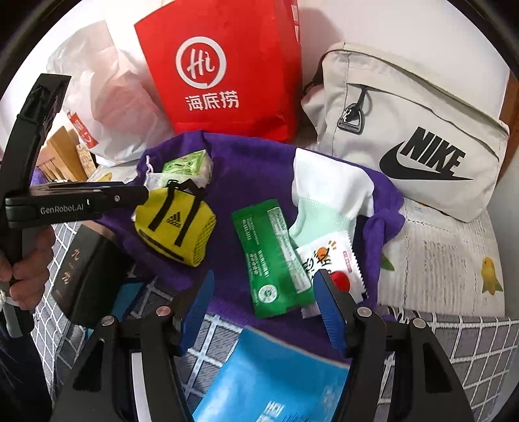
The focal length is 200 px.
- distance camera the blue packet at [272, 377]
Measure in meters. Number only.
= 0.092
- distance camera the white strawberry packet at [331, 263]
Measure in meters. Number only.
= 0.153
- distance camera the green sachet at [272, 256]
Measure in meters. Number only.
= 0.187
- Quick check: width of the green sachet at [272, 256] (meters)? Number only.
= 0.049
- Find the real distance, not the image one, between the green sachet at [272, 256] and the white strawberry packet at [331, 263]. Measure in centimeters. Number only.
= 5.7
